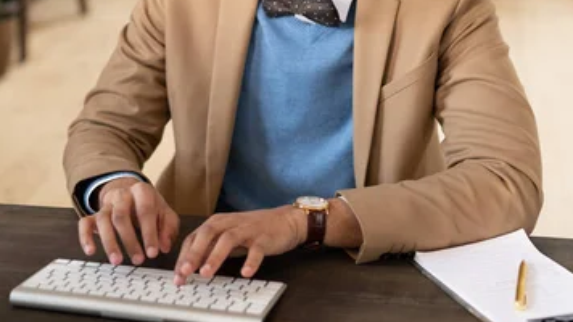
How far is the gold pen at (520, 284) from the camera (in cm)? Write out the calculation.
Edge pixels: (521, 259), (520, 310)
Actual span across the line of sight ≈ 5.3 cm
Span in pixels = √((521 − 520)² + (310 − 259)²) = 51 px
Focal length ≈ 1180 px
Distance from the camera = focal length × actual span ÷ span in pixels = 1180 × 5.3 ÷ 51 = 122.6 cm
